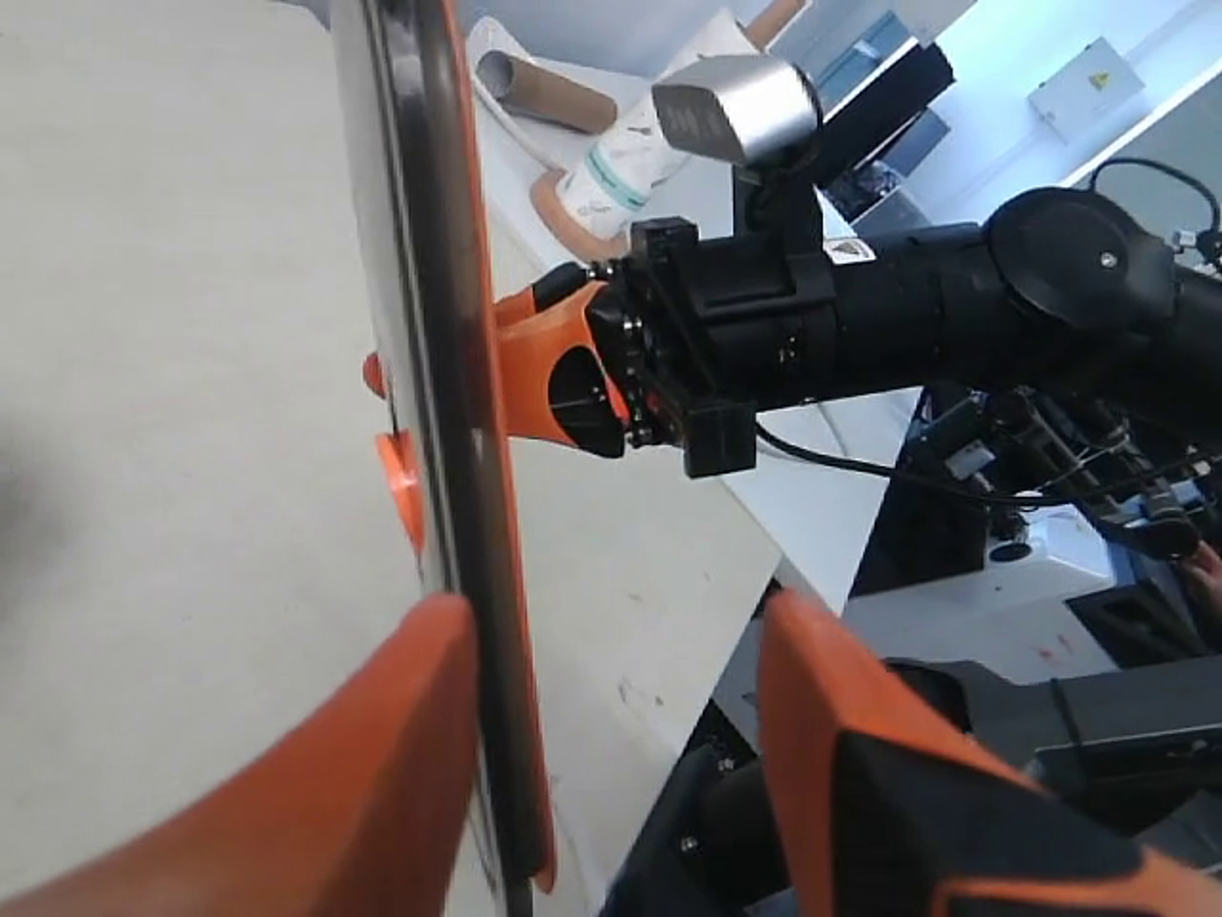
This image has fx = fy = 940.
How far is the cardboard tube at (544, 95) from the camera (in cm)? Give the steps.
Real size ≈ 5.7 cm
Edges: (536, 116), (554, 72)
Apparent size = √((554 - 536)² + (116 - 72)²) = 48 px
Distance from the camera = focal length × real size / apparent size = 940 × 5.7 / 48 = 111.6 cm
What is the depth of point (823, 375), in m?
0.325
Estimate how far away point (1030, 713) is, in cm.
49.3
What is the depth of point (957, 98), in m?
4.203
